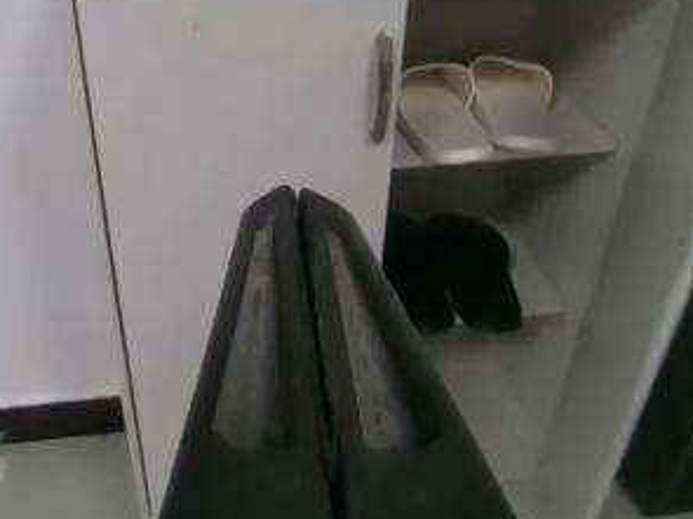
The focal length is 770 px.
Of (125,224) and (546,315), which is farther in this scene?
(546,315)

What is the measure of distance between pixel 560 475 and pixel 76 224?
0.596 meters

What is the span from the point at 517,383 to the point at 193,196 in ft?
1.673

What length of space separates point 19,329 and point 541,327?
61.0 cm

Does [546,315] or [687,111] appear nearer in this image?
[687,111]

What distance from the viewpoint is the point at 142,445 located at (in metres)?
0.723

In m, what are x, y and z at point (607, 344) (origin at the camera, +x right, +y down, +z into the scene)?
(0.239, 0.078, 0.758)

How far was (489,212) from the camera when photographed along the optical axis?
3.092 ft

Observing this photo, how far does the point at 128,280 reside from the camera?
24.20 inches

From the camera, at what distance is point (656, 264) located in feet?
2.210

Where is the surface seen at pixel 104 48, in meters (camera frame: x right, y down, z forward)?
(-0.163, -0.143, 0.499)

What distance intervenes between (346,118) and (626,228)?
286 mm

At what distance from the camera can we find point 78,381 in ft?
3.201

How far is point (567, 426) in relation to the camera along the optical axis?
0.848 m

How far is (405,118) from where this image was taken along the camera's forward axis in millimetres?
696

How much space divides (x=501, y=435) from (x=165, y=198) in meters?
0.545

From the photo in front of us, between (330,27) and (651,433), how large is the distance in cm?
67.8

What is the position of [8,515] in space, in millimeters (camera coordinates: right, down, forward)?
(-420, 320, 908)

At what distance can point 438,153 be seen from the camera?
662mm

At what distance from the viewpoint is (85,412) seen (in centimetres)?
99.4
